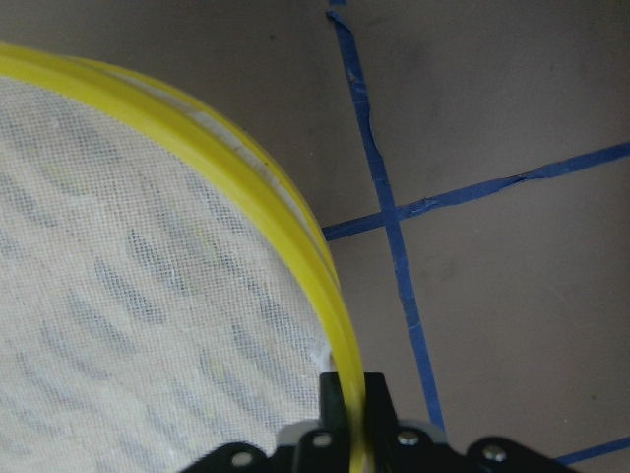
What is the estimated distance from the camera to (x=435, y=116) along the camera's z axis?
29.4cm

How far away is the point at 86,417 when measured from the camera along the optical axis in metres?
0.173

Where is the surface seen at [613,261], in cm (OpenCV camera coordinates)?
(21.3, 1.8, 32.8)

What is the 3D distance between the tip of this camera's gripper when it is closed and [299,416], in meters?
0.023

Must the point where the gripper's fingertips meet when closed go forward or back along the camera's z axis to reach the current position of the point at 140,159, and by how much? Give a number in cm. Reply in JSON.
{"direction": "back", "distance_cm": 1.9}

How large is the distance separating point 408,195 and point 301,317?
17.2 cm

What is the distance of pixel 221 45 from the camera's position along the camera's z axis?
10.80 inches

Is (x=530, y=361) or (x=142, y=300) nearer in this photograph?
(x=142, y=300)

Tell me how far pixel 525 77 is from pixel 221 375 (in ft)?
0.846

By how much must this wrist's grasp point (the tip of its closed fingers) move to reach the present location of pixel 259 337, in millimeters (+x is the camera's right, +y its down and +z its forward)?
(-32, -22, 2)

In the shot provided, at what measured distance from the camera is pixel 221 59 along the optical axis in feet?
0.906

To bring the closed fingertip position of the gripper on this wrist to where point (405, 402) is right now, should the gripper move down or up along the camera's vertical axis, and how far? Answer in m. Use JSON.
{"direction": "down", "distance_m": 0.068}

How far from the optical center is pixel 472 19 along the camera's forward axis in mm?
280

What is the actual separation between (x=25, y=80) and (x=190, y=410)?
121mm

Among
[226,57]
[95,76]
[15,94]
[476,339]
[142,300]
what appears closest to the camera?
[95,76]

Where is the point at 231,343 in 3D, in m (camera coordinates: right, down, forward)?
(-0.030, 0.038, 0.163)

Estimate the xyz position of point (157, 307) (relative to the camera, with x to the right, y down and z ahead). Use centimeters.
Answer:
(-5.5, 2.5, 15.9)

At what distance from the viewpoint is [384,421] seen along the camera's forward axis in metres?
0.125

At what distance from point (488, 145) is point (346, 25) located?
11.9 centimetres

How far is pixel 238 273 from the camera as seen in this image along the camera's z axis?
6.10 inches

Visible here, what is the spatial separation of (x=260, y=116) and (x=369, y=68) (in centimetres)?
7.4

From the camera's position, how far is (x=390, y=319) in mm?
328

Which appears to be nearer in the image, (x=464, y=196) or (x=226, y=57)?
(x=226, y=57)

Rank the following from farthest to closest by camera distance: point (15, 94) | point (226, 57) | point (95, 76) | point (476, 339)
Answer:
point (476, 339)
point (226, 57)
point (15, 94)
point (95, 76)

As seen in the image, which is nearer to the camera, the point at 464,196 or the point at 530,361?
the point at 464,196

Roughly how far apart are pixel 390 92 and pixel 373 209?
75 mm

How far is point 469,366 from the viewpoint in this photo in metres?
0.342
